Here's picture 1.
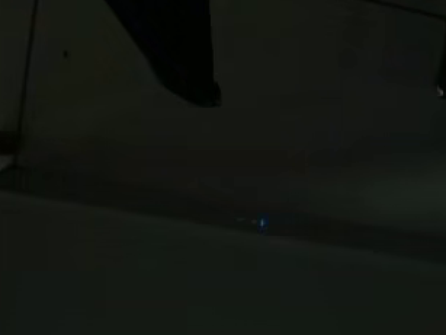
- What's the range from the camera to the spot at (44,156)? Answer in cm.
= 68.5
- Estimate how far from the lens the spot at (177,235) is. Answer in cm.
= 60.0
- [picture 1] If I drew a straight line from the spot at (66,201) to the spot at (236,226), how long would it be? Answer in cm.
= 18.1
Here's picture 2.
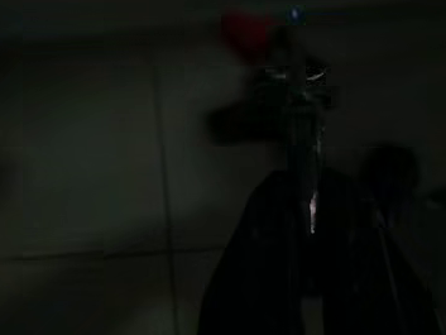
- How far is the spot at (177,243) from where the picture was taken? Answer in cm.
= 68.0
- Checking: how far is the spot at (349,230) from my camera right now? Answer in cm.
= 8.2
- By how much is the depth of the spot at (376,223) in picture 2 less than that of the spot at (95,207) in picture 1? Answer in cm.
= 54.2
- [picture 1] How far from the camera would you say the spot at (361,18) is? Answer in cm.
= 65.9
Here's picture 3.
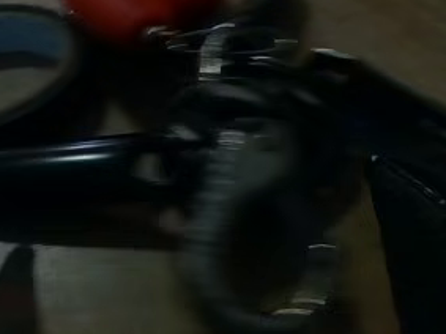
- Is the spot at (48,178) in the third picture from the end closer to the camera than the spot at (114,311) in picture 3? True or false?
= false
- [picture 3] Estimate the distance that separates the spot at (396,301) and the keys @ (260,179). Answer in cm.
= 2.6
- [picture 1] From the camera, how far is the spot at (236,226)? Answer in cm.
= 64.3
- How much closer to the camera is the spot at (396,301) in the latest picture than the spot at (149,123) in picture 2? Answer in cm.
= 57.8
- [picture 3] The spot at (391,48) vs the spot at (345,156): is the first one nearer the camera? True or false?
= false
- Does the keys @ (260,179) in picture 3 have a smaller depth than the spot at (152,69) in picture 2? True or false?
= true
